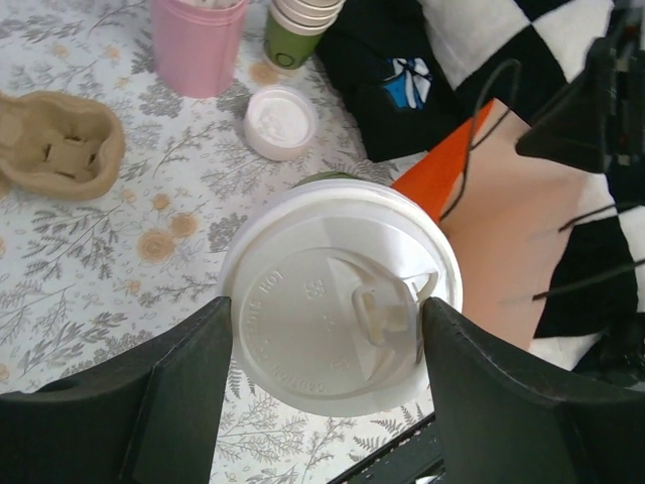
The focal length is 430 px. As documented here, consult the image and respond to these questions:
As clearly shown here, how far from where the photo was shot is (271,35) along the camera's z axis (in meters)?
0.570

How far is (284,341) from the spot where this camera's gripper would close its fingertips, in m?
0.021

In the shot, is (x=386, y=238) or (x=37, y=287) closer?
(x=386, y=238)

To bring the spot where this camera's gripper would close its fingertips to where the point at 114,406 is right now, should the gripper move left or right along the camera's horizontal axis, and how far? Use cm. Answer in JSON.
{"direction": "left", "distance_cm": 3.5}

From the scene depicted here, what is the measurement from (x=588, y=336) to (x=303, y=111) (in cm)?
49.2

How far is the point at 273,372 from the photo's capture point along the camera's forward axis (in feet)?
0.504

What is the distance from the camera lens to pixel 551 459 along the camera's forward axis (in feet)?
0.198

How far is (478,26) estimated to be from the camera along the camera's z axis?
59.6 centimetres

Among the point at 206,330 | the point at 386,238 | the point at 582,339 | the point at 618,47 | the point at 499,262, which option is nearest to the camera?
the point at 206,330

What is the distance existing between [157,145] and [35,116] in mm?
129

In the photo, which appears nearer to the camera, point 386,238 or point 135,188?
point 386,238

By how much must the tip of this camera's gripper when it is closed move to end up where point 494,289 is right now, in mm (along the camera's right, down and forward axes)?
(161, 25, 258)

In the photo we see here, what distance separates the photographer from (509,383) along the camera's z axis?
7.4 cm

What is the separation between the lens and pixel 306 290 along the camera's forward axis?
14.4 centimetres

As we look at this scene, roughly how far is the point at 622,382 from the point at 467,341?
0.595 meters

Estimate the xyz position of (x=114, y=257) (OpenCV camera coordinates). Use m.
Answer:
(-0.235, 0.018, 0.496)

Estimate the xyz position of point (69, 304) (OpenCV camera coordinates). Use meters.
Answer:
(-0.271, 0.067, 0.470)

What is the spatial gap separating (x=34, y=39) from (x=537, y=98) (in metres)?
0.641

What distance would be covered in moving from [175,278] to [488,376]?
0.474 m

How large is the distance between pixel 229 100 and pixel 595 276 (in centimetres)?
53.9

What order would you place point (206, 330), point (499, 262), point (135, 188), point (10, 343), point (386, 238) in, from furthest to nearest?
point (135, 188) → point (10, 343) → point (499, 262) → point (386, 238) → point (206, 330)

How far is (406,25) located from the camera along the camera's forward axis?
654 millimetres

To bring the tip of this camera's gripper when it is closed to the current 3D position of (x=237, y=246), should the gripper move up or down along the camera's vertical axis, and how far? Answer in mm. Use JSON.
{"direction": "up", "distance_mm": 19}

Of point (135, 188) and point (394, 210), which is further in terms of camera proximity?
point (135, 188)

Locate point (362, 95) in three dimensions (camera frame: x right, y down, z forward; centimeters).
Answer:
(5.7, -20.7, 61.2)

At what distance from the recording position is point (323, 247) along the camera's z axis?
139mm

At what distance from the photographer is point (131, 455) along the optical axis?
0.237 ft
